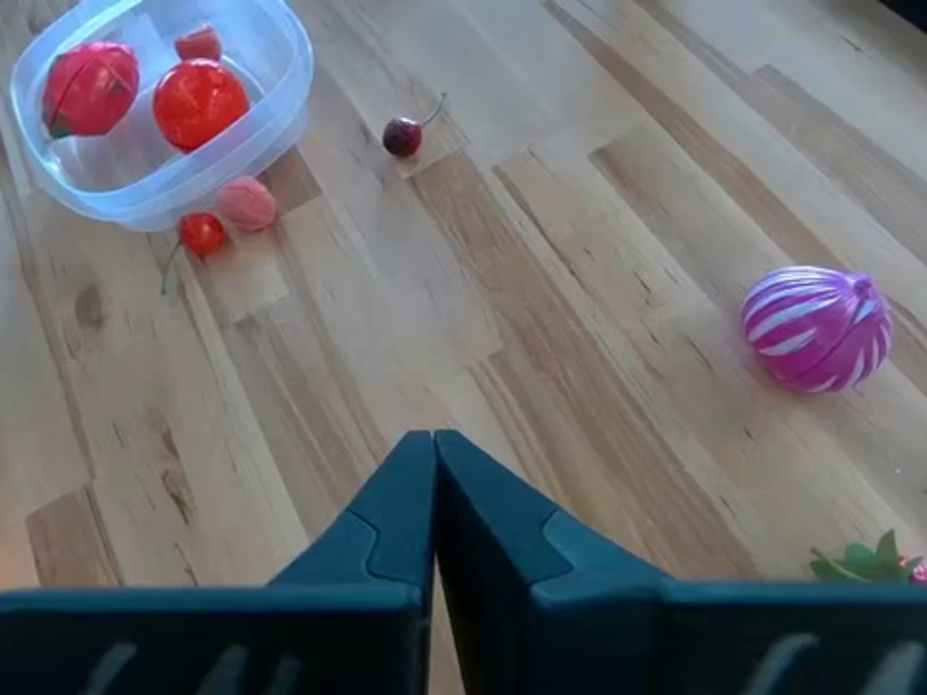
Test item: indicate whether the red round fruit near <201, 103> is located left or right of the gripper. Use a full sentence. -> Relative to my fingers, the red round fruit near <201, 103> is on my left.
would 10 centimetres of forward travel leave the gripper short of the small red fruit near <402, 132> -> Yep
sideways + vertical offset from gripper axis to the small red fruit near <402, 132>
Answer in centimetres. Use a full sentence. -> Aligning the claw with the small red fruit near <402, 132> in the gripper's frame takes 0.6 centimetres to the right and 4.7 centimetres up.
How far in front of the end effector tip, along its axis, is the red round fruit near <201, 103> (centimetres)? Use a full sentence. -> The forward distance from the fingertips along the approach axis to the red round fruit near <201, 103> is 30.2 centimetres.
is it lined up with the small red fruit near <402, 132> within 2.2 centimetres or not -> Nope
